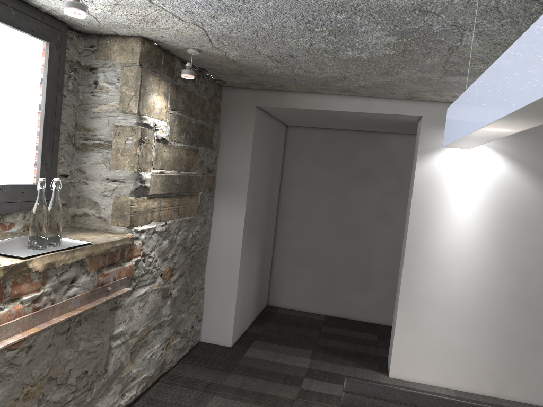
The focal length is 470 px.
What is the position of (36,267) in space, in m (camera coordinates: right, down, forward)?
(-0.92, 0.25, 1.85)

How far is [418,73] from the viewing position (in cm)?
269

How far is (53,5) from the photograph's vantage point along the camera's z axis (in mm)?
2149

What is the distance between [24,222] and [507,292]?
127 inches

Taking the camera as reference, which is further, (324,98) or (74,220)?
(324,98)

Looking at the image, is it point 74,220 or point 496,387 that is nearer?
point 74,220

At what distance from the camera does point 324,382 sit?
3.46m

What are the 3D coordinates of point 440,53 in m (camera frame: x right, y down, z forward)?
(0.81, -0.72, 2.26)

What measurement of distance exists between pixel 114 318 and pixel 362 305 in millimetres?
3136

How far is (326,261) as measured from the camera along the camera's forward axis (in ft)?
16.8

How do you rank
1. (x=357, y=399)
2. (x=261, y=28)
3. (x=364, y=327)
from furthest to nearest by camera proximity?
(x=364, y=327)
(x=261, y=28)
(x=357, y=399)

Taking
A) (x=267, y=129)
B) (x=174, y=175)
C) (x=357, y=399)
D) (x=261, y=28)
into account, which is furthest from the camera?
(x=267, y=129)

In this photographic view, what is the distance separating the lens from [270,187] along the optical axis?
15.4ft

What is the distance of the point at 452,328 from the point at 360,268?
5.10 ft

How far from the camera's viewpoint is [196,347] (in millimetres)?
3862

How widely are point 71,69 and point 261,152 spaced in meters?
1.91

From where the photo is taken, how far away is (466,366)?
3552 millimetres

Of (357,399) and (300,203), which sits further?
(300,203)

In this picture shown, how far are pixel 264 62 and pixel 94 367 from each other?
1.93m

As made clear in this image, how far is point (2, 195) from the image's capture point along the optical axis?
2143mm

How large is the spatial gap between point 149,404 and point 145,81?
1.93 metres

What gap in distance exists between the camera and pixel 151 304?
2953 mm

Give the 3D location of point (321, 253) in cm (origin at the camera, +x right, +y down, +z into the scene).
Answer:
(54, 55, 512)
